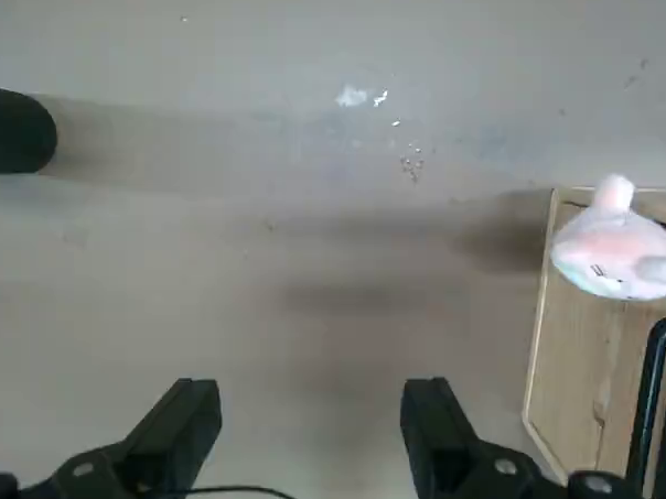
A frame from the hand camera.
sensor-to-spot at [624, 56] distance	19.6 inches
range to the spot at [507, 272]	22.0 inches
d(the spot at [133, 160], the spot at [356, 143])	10.9 inches
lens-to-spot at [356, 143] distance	20.7 inches
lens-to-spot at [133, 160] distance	21.1 inches
